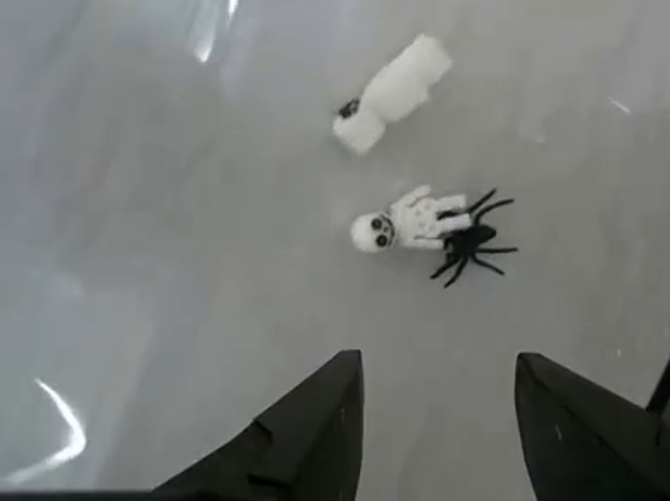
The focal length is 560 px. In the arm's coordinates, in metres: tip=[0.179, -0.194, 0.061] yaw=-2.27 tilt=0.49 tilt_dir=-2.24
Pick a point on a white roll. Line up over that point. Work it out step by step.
White roll: at (393, 95)
Going straight down, the gripper lands at: (323, 280)
Gap right in the image ~ 0.018 m
Gap up in the image ~ 0.052 m
Image right, in the arm's axes = (cos(yaw), sin(yaw)) = (cos(-2.27), sin(-2.27)) = (-0.644, -0.765)
Image up, in the arm's axes = (-sin(yaw), cos(yaw)) = (0.765, -0.644)
Move = gap right * image right + gap up * image up = 0.018 * (-0.644, -0.765) + 0.052 * (0.765, -0.644) = (0.028, -0.047) m
Goal = tip + move = (0.179, -0.194) + (0.028, -0.047) = (0.207, -0.241) m
Distance to move = sqrt(0.028**2 + (-0.047)**2) = 0.055 m
Lined up to begin with (within 0.02 m)? 0.055 >= 0.02, so no
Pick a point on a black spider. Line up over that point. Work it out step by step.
Black spider: at (471, 255)
Going straight down, the gripper lands at: (323, 280)
Gap right in the image ~ 0.050 m
Gap up in the image ~ 0.001 m
Image right, in the arm's axes = (cos(yaw), sin(yaw)) = (cos(-2.27), sin(-2.27)) = (-0.644, -0.765)
Image up, in the arm's axes = (-sin(yaw), cos(yaw)) = (0.765, -0.644)
Move = gap right * image right + gap up * image up = 0.050 * (-0.644, -0.765) + 0.001 * (0.765, -0.644) = (-0.031, -0.039) m
Goal = tip + move = (0.179, -0.194) + (-0.031, -0.039) = (0.148, -0.233) m
Distance to move = sqrt((-0.031)**2 + (-0.039)**2) = 0.050 m
Lined up to begin with (within 0.02 m)? 0.050 >= 0.02, so no
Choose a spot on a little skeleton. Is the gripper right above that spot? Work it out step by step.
Little skeleton: at (412, 222)
Going straight down, the gripper lands at: (323, 280)
Gap right in the image ~ 0.028 m
Gap up in the image ~ 0.015 m
Image right, in the arm's axes = (cos(yaw), sin(yaw)) = (cos(-2.27), sin(-2.27)) = (-0.644, -0.765)
Image up, in the arm's axes = (-sin(yaw), cos(yaw)) = (0.765, -0.644)
Move = gap right * image right + gap up * image up = 0.028 * (-0.644, -0.765) + 0.015 * (0.765, -0.644) = (-0.007, -0.031) m
Goal = tip + move = (0.179, -0.194) + (-0.007, -0.031) = (0.172, -0.225) m
Distance to move = sqrt((-0.007)**2 + (-0.031)**2) = 0.032 m
Lined up (within 0.02 m)? 0.032 >= 0.02, so no
